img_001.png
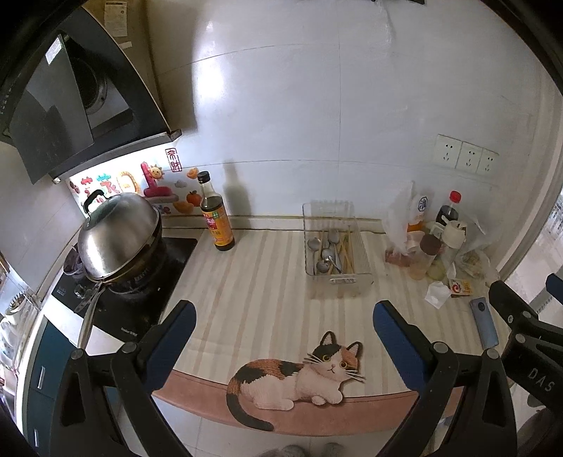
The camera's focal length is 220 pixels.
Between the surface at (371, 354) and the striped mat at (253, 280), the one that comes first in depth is the surface at (371, 354).
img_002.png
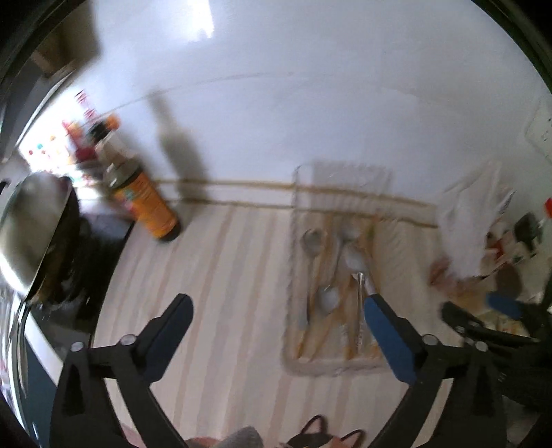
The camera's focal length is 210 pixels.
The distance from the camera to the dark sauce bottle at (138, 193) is 262 millimeters.
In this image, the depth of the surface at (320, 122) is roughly 284 millimeters.
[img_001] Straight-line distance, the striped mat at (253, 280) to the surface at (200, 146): 408 millimeters.
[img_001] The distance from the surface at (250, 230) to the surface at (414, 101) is 630 millimeters.
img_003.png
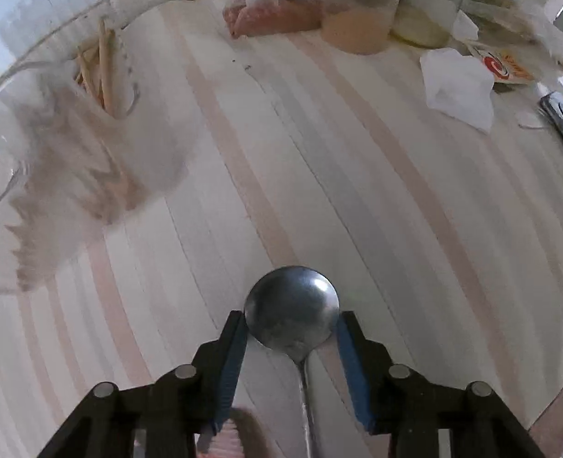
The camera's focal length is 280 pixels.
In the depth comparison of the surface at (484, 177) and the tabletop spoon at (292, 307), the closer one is the tabletop spoon at (292, 307).
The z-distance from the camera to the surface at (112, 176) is 193 millimeters.
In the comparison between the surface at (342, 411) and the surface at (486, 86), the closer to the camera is the surface at (342, 411).
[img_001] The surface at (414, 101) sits 382 millimeters from the camera.
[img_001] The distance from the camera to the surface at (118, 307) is 504 millimeters.
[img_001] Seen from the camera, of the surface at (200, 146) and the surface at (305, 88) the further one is the surface at (200, 146).
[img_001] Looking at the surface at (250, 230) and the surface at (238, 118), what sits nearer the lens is the surface at (238, 118).
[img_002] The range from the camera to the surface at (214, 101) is 275 millimeters.
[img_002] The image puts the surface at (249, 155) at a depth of 363 millimeters.
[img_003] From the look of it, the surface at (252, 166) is 186 millimeters from the camera.
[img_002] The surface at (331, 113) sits 266 millimeters from the camera.
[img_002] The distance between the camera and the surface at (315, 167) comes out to 357 millimeters.
